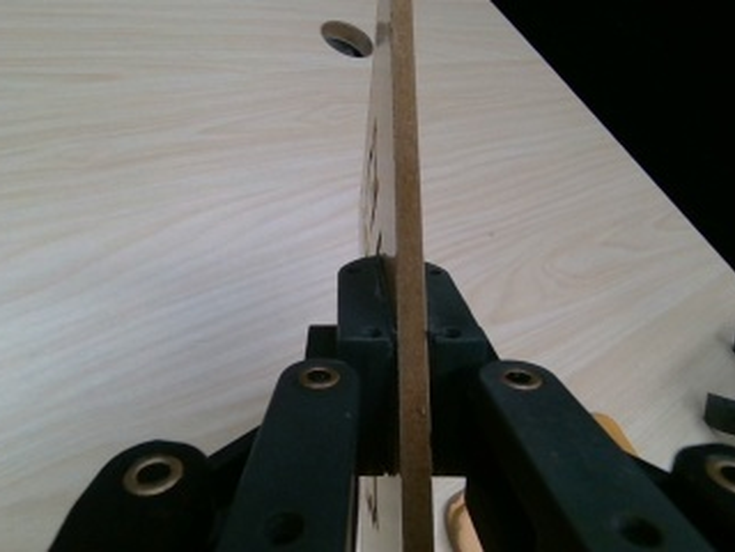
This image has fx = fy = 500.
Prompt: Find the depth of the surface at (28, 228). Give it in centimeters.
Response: ~23.7 cm

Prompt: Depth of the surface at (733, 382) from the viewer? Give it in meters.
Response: ~0.396 m

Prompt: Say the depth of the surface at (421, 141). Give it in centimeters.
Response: ~40.2 cm

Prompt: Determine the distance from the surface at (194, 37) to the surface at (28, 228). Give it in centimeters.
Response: ~19.8 cm

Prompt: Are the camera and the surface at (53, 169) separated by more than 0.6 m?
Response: nope

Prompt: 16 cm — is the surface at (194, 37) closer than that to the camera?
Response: nope

